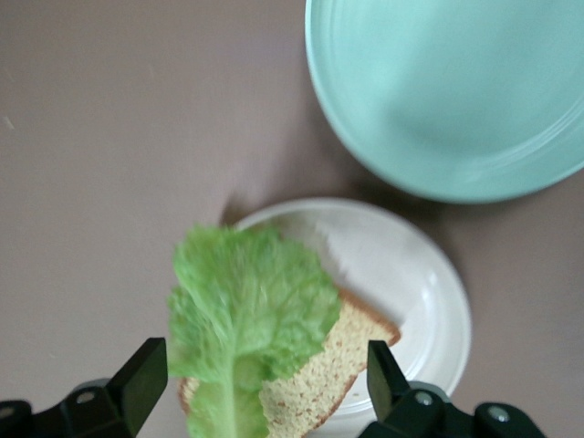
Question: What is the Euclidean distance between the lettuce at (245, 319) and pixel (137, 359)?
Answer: roughly 10 cm

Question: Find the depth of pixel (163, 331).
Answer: roughly 29 cm

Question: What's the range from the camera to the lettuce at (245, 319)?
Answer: roughly 22 cm

